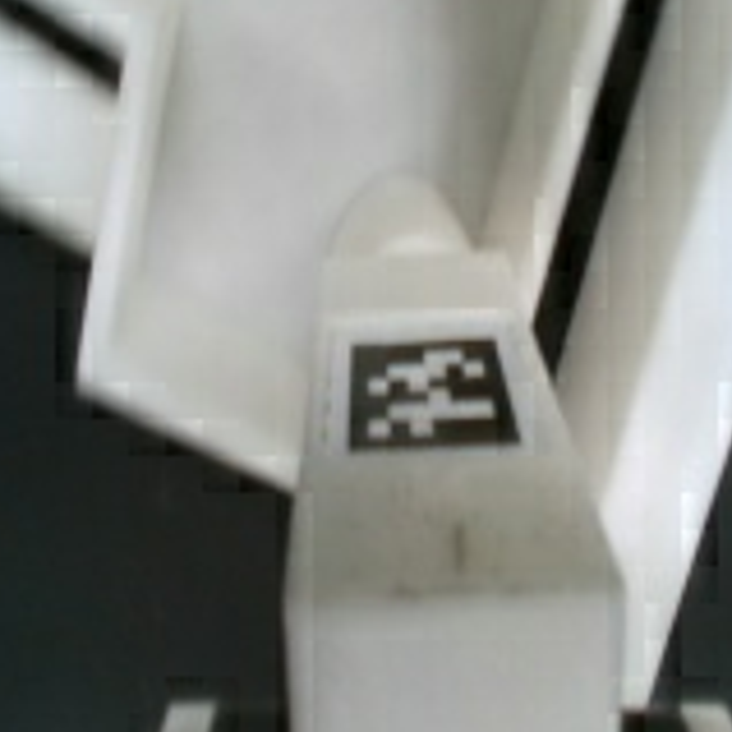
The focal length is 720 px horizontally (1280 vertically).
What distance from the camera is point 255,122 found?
0.145 m

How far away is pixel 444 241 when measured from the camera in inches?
5.62

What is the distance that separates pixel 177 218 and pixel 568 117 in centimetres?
7.7

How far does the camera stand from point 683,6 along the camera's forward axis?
138 millimetres

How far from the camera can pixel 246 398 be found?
0.139 m

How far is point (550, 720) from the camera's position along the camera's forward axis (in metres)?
0.066

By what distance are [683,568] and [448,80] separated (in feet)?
0.232

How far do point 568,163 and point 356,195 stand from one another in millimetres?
44

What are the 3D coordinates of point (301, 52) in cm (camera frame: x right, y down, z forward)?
(-1.3, -3.4, 14.3)

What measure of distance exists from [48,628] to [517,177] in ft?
0.379

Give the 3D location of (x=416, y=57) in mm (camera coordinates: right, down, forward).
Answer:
(10, -35, 145)

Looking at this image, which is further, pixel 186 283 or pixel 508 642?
pixel 186 283

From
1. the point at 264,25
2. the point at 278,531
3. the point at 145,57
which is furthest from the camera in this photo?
the point at 278,531

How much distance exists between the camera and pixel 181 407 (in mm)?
130

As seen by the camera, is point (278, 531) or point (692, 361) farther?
point (278, 531)

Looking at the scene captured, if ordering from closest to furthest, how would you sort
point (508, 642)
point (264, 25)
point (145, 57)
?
point (508, 642), point (145, 57), point (264, 25)

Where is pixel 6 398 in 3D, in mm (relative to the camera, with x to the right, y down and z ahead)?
(-74, 4, 153)

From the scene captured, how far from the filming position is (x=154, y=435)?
157 millimetres

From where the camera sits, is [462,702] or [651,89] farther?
[651,89]

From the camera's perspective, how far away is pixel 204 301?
5.98 inches

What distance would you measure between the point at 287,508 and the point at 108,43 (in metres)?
0.065

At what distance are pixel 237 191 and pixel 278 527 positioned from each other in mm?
44

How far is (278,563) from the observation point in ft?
0.544
